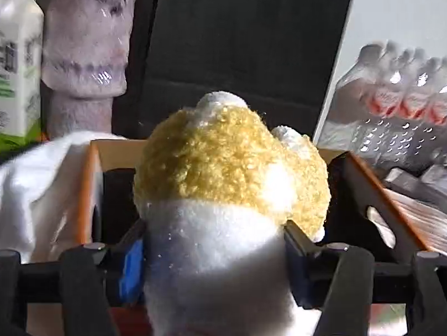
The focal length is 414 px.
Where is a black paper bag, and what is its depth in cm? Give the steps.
Location: (244, 32)
Endpoints: (133, 29), (333, 70)
Apparent size = √((333 − 133)² + (70 − 29)²) = 204 px
Physical size ≈ 27.8 cm
Depth = focal length × physical size ÷ apparent size = 414 × 27.8 ÷ 204 = 56.4 cm
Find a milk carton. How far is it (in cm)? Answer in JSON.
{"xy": [7, 71], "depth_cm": 45.4}
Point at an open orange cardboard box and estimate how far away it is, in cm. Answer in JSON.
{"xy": [377, 198], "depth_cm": 43.7}
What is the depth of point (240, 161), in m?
0.13
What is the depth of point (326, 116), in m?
0.71
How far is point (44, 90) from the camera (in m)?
0.55
